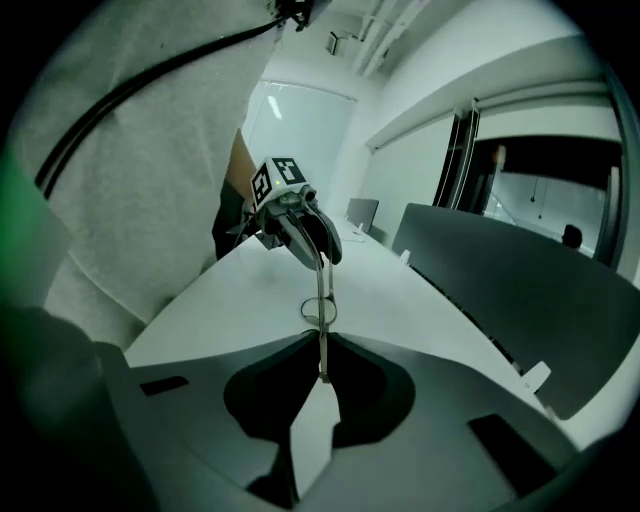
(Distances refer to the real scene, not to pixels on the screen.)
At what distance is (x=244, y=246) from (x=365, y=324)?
0.347 m

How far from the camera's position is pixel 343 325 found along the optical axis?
0.702 ft

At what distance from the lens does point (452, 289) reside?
356mm

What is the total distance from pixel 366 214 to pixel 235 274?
1070mm

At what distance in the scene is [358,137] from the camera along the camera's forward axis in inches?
66.07

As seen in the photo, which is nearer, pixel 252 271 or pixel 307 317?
pixel 307 317

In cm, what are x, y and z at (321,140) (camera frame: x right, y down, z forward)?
(-1.4, -153.4, 171.0)

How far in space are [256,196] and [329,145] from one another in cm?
204.6

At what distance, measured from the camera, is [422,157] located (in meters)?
0.840

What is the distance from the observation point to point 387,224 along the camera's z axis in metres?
1.202

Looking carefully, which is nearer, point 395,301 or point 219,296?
point 219,296

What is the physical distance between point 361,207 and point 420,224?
0.785 m

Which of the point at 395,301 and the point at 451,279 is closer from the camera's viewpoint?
the point at 395,301

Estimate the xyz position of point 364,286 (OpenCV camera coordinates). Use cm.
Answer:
(9.9, 7.1, 34.7)

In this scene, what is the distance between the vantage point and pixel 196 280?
210mm

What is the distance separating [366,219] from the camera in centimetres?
112.4

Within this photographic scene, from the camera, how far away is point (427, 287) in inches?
17.13
